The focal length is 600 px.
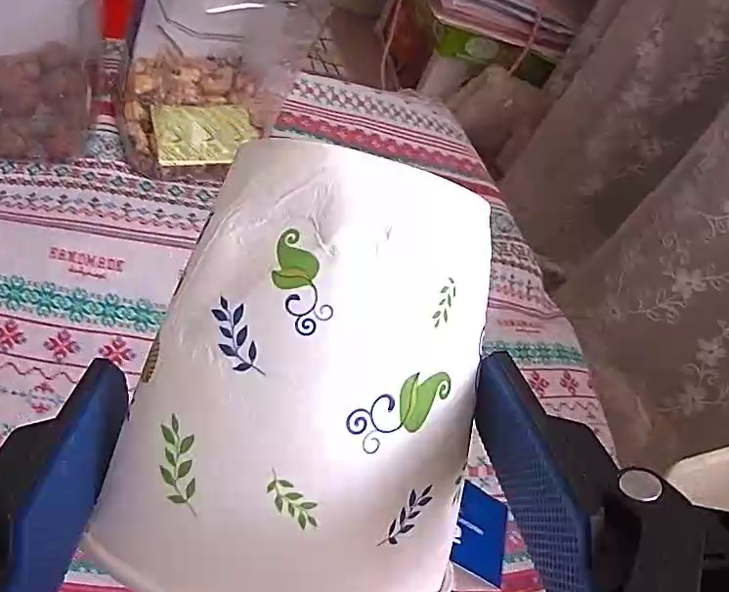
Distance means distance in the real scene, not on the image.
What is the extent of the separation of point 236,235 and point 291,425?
0.115ft

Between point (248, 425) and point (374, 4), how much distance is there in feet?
4.089

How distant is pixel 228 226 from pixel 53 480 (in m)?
0.055

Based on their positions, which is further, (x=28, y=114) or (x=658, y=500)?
(x=28, y=114)

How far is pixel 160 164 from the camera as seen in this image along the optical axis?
343 mm

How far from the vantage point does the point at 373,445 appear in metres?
0.101

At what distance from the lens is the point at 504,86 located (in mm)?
862

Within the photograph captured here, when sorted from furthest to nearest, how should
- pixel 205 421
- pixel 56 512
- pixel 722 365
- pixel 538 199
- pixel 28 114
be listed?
pixel 538 199 → pixel 722 365 → pixel 28 114 → pixel 205 421 → pixel 56 512

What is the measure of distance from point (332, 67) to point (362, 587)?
3.354 ft

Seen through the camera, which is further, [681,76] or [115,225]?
[681,76]

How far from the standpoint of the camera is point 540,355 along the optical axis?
39.5 centimetres

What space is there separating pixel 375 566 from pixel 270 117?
1.016 feet

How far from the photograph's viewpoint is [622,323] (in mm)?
607

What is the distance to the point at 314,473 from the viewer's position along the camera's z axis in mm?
97

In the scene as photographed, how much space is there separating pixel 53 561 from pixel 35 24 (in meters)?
0.272

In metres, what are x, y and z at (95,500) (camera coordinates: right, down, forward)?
(-0.044, 0.036, 0.091)

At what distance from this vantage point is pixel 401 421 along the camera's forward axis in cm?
10.4

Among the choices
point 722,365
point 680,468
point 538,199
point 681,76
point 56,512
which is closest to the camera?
point 56,512

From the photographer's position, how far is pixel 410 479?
0.104m

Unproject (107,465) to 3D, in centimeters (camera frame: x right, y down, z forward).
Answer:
(-4.5, 3.1, 9.7)

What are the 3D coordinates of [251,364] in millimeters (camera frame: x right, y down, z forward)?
(-19, 12, 100)

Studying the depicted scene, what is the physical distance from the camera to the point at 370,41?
111.9 centimetres

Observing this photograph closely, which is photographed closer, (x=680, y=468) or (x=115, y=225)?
(x=115, y=225)
